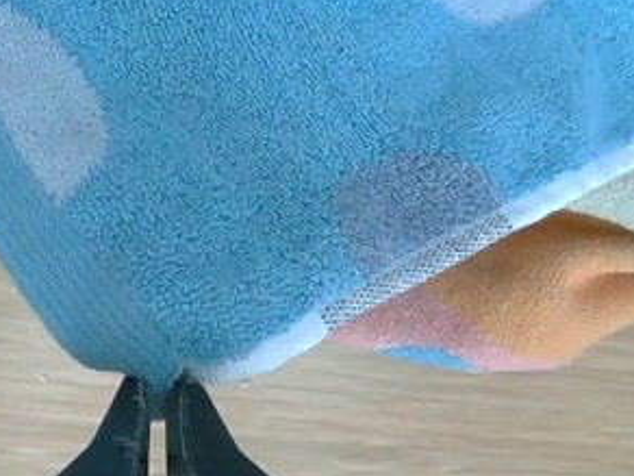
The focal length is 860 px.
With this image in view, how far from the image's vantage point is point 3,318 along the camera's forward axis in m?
0.22

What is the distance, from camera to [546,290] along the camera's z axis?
237 millimetres

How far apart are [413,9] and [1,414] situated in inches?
5.96

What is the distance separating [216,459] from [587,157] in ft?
0.41

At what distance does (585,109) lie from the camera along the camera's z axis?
0.656 ft

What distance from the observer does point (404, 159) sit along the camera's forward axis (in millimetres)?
185

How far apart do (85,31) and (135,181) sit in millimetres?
35

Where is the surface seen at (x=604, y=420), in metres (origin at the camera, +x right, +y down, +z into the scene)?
(0.095, 0.062, 0.300)

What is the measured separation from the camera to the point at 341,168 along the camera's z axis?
0.592 feet

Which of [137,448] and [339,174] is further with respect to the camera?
[339,174]

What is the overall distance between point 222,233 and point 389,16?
6.6 cm

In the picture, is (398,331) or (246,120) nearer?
(246,120)

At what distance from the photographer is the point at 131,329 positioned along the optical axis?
0.493ft

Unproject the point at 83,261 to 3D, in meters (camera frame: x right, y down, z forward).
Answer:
(-0.044, 0.004, 0.156)

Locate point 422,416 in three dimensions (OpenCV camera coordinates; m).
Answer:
(0.033, 0.057, 0.275)

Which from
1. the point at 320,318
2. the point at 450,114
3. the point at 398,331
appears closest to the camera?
the point at 320,318

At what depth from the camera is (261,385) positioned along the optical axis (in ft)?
0.83

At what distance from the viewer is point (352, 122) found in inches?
7.31

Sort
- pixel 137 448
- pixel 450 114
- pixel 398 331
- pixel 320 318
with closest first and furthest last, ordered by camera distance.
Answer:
pixel 137 448
pixel 320 318
pixel 450 114
pixel 398 331

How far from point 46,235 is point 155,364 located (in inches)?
1.32

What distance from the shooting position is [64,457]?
0.784 ft

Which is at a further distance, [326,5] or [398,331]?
[398,331]

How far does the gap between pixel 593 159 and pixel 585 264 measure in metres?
0.05
